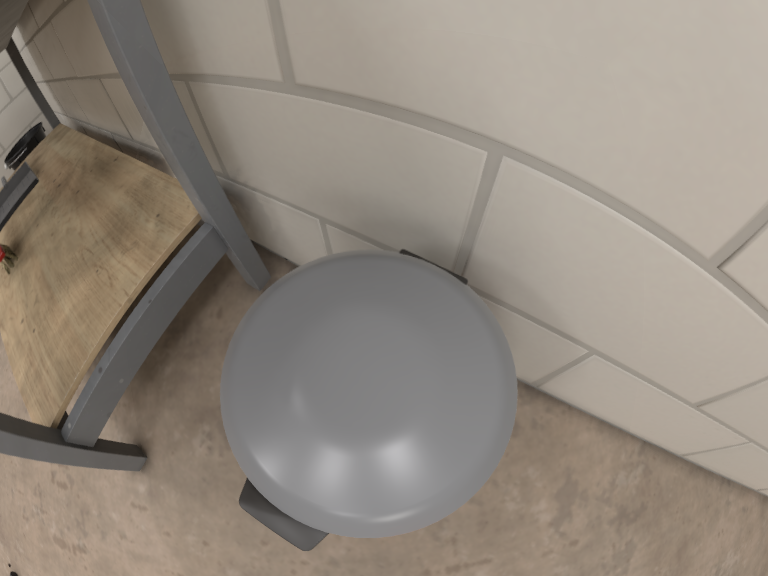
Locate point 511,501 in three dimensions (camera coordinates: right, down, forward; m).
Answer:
(0.233, 0.390, 0.487)

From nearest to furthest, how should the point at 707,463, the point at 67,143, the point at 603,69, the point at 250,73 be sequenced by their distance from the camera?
the point at 603,69
the point at 250,73
the point at 707,463
the point at 67,143

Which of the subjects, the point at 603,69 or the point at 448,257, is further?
the point at 448,257

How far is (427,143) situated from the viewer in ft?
0.924

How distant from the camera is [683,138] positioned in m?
0.141

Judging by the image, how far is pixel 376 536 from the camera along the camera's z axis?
194mm

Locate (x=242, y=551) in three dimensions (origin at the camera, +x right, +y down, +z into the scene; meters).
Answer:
(-0.264, 0.491, 0.439)

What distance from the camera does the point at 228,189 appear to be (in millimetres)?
590

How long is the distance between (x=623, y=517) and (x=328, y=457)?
2.247 ft

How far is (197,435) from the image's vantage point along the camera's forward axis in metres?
0.544

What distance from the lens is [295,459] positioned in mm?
203

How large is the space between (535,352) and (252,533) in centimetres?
59.7

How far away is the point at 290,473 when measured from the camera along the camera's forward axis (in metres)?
0.201

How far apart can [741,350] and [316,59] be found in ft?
1.806

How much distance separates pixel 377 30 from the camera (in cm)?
20.4

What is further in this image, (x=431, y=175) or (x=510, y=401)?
(x=431, y=175)

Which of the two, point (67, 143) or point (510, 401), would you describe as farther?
point (67, 143)

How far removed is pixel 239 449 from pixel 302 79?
342 mm

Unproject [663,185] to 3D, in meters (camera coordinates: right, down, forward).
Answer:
(0.209, -0.077, 0.177)

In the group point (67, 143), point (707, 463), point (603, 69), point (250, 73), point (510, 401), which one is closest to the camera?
point (603, 69)

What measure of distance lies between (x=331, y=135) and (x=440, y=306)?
0.729ft

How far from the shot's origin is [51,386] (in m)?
0.337

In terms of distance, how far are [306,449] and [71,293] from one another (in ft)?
1.895
